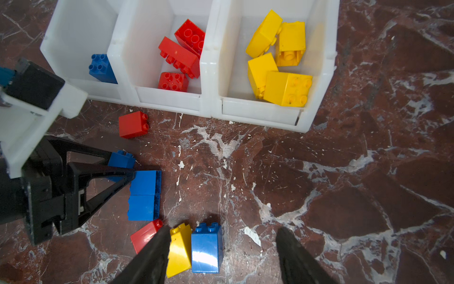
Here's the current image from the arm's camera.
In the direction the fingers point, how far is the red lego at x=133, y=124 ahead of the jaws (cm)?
17.2 centimeters
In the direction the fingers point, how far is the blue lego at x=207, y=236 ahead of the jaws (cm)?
5.9 centimeters
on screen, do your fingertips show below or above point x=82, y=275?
Above
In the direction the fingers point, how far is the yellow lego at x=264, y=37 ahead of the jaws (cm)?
16.9 centimeters
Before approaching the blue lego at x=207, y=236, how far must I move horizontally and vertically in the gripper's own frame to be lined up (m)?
0.015 meters to the left; 0.087 meters down
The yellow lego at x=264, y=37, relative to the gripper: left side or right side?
Right
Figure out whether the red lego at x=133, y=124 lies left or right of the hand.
Left
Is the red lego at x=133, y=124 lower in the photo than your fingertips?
No
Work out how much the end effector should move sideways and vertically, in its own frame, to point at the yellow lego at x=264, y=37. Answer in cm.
5.5 centimeters to the right; 10.6 centimeters up
